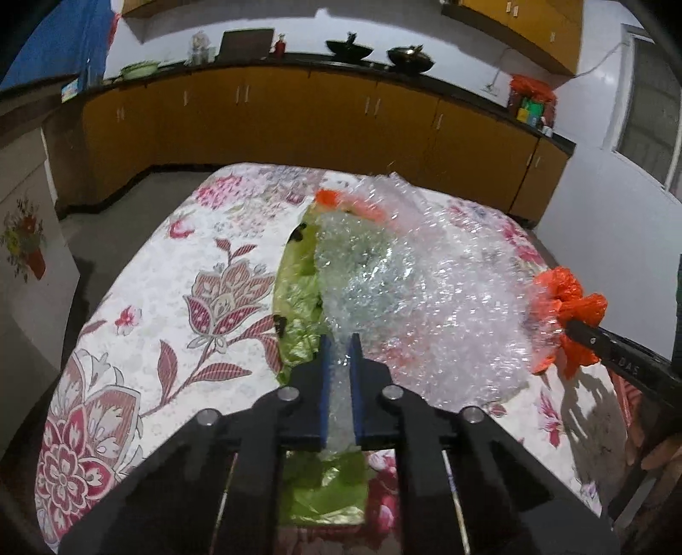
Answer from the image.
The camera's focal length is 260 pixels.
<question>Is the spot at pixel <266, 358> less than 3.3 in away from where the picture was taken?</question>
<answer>No</answer>
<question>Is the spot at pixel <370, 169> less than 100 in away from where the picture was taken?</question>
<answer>Yes</answer>
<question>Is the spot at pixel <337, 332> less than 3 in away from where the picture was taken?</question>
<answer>No</answer>
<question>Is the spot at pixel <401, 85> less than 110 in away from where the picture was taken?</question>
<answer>Yes</answer>
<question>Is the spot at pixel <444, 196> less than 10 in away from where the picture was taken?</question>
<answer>No</answer>
